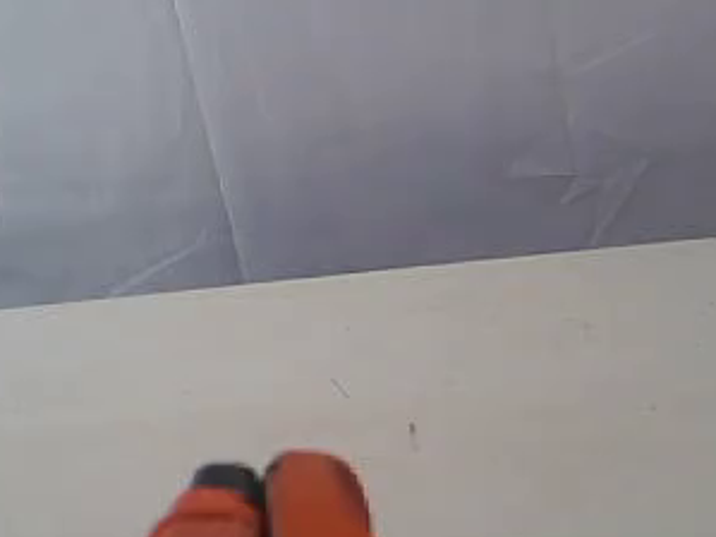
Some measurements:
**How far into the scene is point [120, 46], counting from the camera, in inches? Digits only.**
31.9

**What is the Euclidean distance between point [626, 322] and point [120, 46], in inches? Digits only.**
15.9

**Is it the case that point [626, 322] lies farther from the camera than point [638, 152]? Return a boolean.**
False

